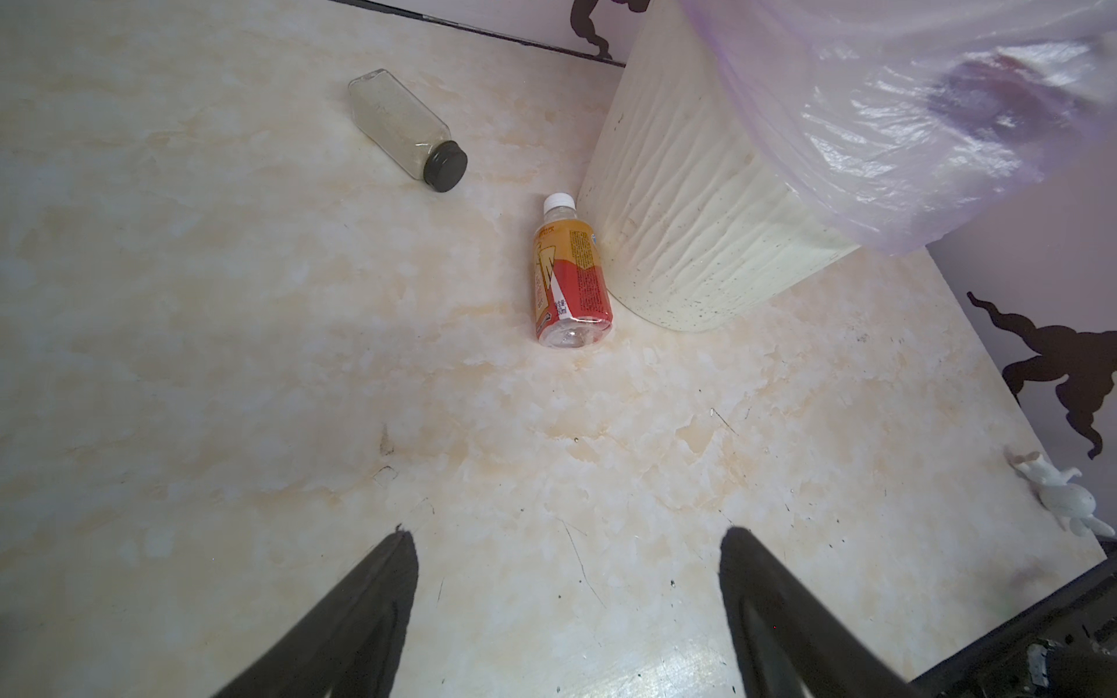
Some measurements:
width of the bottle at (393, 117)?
I'd estimate 5.2 centimetres.
